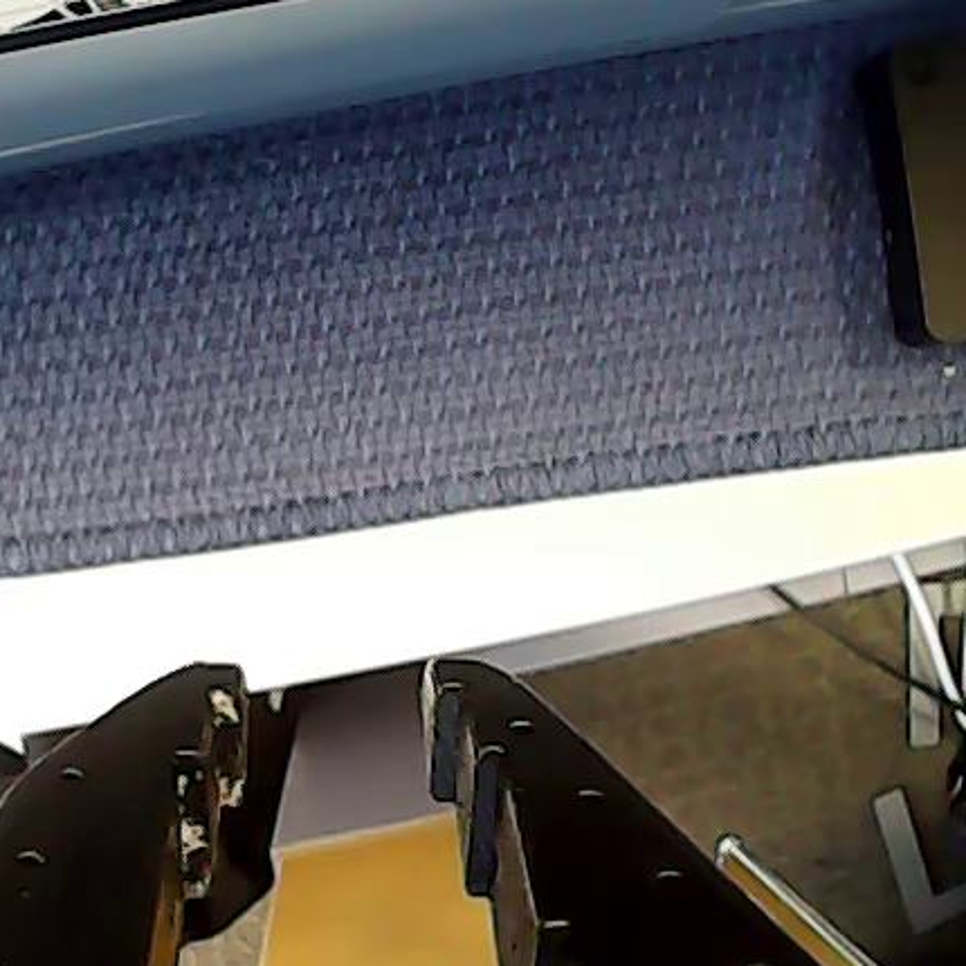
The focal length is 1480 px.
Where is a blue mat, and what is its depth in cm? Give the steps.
Location: (250, 322)
Edge pixels: (199, 138), (253, 539)
Size in pixels = sqrt((253 - 199)^2 + (539 - 138)^2) = 405 px
Physical size ≈ 8.3 cm
Depth = focal length * physical size / size in pixels = 1480 * 8.3 / 405 = 30.3 cm
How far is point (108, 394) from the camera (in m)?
0.30
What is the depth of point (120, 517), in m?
0.31
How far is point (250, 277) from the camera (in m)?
0.30
